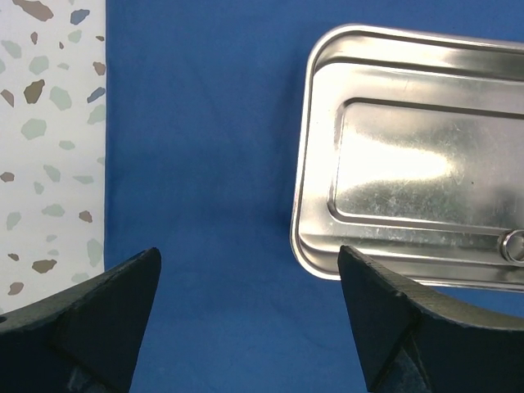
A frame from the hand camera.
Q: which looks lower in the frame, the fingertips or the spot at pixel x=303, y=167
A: the fingertips
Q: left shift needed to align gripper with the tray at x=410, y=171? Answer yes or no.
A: no
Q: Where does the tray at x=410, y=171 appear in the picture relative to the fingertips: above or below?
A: above
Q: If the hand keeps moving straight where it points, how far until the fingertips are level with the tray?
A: 9.8 cm
